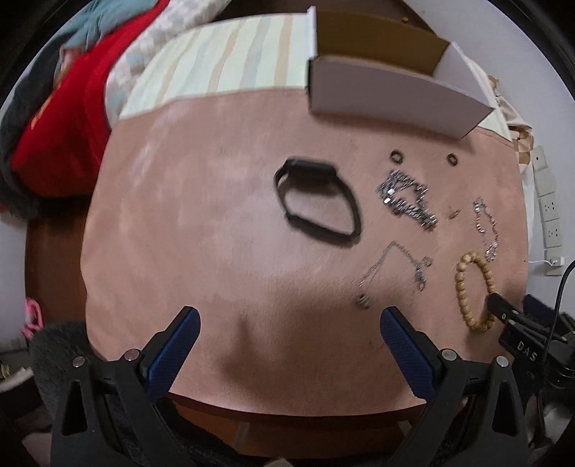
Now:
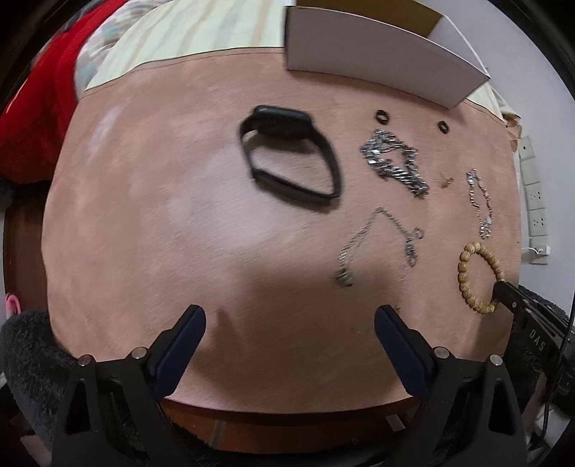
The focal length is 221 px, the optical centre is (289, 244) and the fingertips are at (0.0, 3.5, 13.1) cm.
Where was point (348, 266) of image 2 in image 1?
[366, 291]
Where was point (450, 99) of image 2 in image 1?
[459, 131]
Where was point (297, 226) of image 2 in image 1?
[324, 259]
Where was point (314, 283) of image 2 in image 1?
[338, 306]
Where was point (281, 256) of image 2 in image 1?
[311, 284]
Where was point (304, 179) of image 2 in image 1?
[329, 219]
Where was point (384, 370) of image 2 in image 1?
[396, 378]
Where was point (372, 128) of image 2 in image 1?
[388, 169]
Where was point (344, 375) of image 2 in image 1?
[361, 382]
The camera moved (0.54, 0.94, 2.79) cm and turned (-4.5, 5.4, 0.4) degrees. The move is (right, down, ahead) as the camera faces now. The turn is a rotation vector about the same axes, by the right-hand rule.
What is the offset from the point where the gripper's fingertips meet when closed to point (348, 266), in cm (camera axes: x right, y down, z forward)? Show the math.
Match in image 1: (366, 291)
Lens distortion: small
Without the rotation = (366, 291) rotated by (4.5, -5.4, -0.4) degrees = (343, 272)
Shift in y = 272 - 266 = 6 px, too small to triangulate
Estimated depth ~ 13.9 cm
Right of the camera = (x - centre x) * depth / focal length = (348 - 289) * 13.9 / 221 = 3.7 cm
Down from the camera = (y - centre y) * depth / focal length = (266 - 244) * 13.9 / 221 = 1.4 cm
Offset = (right, down, depth) - fingertips = (3.7, 1.4, 13.9) - (0.0, 3.5, 13.1) = (3.7, -2.1, 0.8) cm
Between the fingers? maybe
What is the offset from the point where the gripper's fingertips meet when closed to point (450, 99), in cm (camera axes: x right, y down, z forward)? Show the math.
Match in image 1: (459, 131)
Lens distortion: too large to triangulate
Estimated depth ~ 14.0 cm
Right of the camera ~ 16.2 cm
Down from the camera ~ -14.5 cm
Offset = (right, down, depth) - fingertips = (16.2, -14.5, 14.0) - (0.0, 3.5, 13.1) = (16.2, -18.0, 0.9) cm
Between the fingers? no
